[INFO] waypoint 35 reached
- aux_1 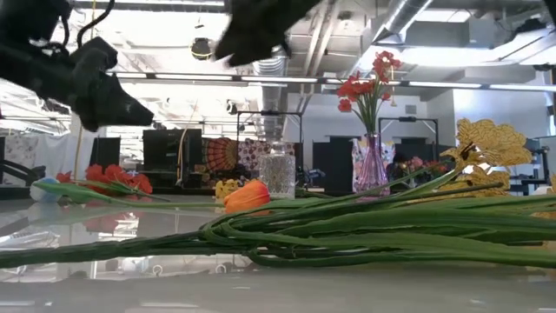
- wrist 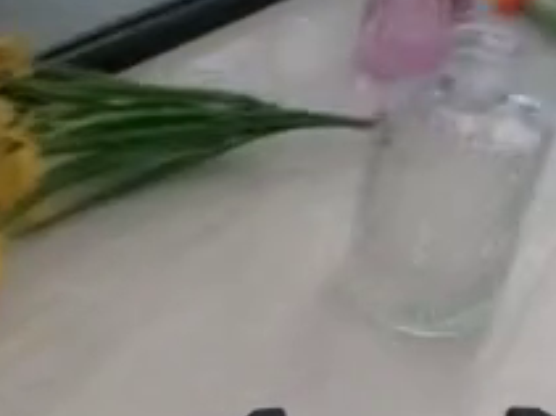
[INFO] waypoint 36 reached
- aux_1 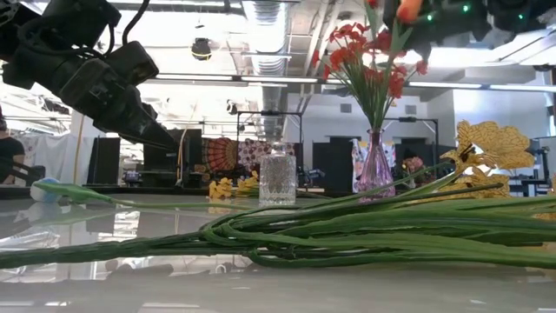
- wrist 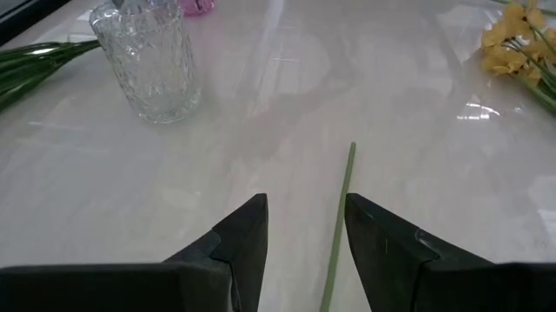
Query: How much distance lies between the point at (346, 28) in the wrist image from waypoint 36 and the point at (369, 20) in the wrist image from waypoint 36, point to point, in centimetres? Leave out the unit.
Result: 4.3
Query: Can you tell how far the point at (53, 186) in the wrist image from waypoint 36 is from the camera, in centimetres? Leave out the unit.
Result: 20.3
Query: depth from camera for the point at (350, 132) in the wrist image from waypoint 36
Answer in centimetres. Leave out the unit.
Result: 24.8
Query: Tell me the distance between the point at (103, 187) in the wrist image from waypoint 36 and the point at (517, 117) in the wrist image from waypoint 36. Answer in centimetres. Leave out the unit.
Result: 36.9
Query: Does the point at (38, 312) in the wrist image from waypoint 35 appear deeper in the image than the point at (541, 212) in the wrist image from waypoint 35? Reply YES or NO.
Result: NO
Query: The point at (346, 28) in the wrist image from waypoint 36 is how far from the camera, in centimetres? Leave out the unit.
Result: 36.9
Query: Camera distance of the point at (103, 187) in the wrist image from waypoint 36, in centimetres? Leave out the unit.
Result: 20.4
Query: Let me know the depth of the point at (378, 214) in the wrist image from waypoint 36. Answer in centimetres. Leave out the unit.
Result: 8.5
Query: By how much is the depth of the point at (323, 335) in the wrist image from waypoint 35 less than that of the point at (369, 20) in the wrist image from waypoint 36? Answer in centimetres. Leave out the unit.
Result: 6.7
